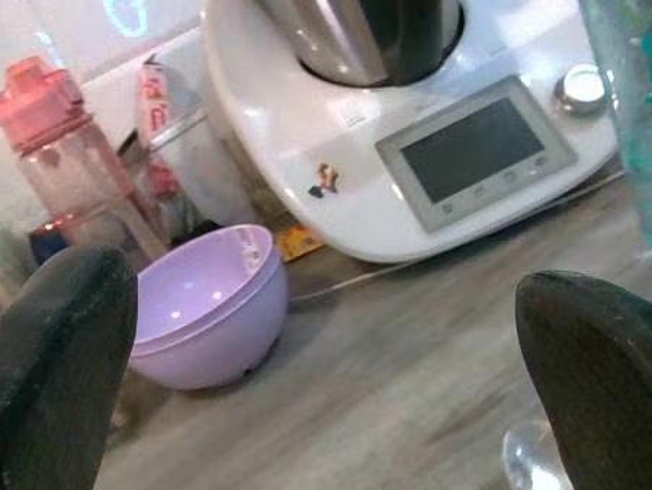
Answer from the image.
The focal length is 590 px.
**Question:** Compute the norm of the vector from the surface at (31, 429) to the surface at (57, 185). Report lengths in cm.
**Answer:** Approximately 46 centimeters.

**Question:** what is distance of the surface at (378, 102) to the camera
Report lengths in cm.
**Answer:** Approximately 47 centimeters.

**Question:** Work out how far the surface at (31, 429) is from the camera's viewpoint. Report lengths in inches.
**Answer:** Approximately 2 inches.

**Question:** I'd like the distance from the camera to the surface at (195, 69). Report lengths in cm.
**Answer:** Approximately 65 centimeters.

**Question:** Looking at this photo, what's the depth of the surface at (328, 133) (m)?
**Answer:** Approximately 0.47 meters.

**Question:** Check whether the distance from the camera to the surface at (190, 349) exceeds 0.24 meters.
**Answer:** Yes.

